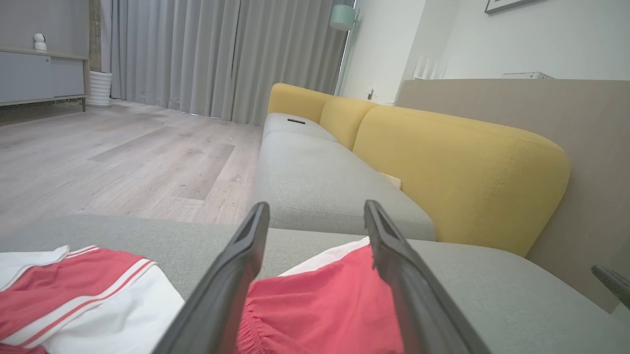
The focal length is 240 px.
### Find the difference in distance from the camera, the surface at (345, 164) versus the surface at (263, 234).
The surface at (345, 164) is 0.98 meters farther back.

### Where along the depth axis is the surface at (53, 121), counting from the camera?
It's about 1.78 meters away.

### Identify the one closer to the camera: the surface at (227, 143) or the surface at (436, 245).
That's the surface at (436, 245).

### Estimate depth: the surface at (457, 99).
I'd say 1.26 meters.

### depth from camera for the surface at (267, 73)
Its depth is about 3.42 meters.

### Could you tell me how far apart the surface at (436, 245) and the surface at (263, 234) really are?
About 0.57 meters.

